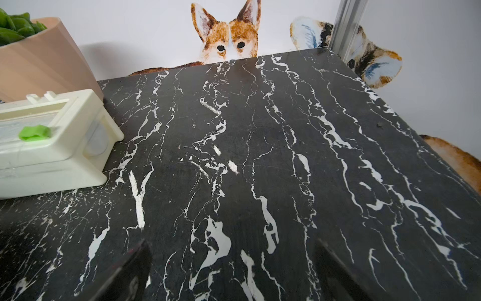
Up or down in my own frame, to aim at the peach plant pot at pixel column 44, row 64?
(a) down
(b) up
(b)
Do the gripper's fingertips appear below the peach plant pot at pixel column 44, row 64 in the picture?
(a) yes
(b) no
(a)
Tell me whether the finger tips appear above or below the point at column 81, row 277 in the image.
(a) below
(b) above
(b)
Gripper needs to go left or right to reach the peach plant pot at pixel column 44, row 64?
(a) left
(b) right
(a)
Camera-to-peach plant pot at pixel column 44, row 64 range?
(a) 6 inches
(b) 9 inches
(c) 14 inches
(b)
